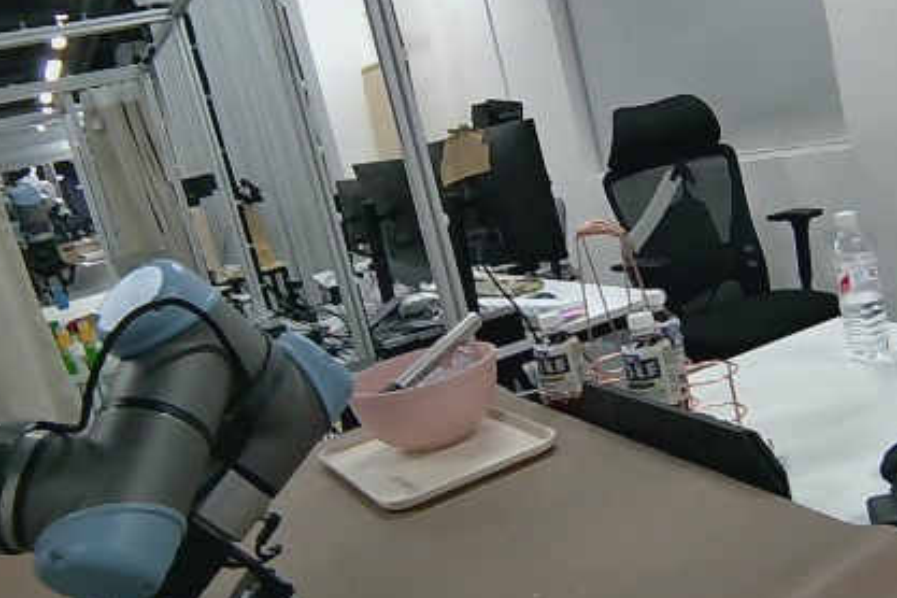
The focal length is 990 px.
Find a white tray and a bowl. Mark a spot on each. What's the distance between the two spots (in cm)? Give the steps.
White tray: pixel (399, 478), depth ≈ 115.2 cm
Bowl: pixel (422, 418), depth ≈ 118.1 cm
Offset across the image ≈ 7.0 cm
Depth offset = 118.1 - 115.2 = 2.9 cm
Distance = √(offset across the image² + depth offset²) = √(7.0² + 2.9²) = 7.6 cm
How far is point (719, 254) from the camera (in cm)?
342.2
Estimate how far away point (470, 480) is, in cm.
108.7
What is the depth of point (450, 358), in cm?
131.3
